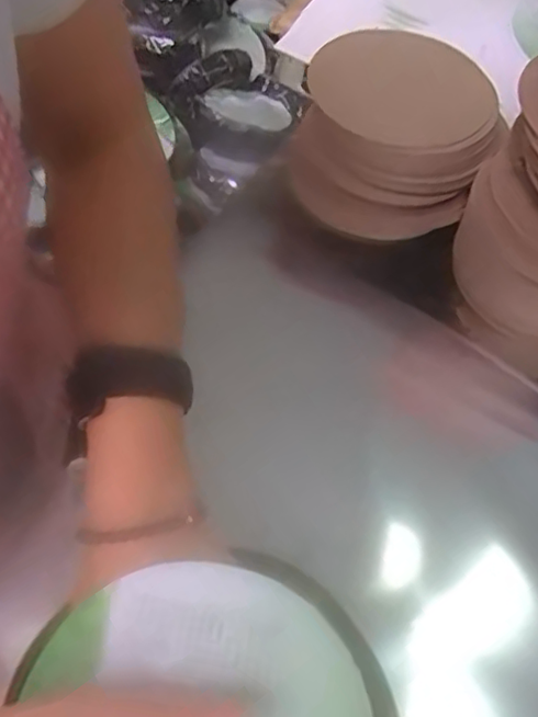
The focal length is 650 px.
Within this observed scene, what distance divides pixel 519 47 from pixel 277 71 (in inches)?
33.35

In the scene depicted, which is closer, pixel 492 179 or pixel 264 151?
pixel 492 179

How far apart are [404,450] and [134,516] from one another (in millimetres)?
252

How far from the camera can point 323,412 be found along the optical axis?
51.8cm

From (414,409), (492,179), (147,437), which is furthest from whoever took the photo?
(414,409)

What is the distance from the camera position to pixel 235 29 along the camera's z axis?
4.284 feet

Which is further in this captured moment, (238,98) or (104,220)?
(238,98)

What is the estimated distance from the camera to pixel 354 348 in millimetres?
501

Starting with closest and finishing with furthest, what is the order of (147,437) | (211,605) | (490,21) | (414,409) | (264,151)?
(211,605) → (147,437) → (414,409) → (490,21) → (264,151)

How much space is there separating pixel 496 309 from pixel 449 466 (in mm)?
120

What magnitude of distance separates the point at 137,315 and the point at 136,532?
0.106 m

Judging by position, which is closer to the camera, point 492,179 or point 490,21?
point 492,179

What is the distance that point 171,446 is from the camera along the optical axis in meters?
0.322

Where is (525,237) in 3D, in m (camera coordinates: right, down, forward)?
(0.160, -0.075, 0.406)

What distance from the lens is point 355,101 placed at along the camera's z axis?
46.4 centimetres

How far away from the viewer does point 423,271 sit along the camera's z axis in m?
0.518

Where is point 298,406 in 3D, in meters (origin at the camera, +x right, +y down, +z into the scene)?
(0.024, 0.039, 0.527)

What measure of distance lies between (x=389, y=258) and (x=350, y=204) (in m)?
0.056

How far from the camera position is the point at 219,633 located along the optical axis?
11.04 inches

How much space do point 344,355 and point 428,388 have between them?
68mm

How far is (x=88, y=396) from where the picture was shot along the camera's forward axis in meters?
0.318

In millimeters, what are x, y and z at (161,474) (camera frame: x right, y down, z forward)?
(-52, 56, 316)

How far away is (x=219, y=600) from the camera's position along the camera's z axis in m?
0.285
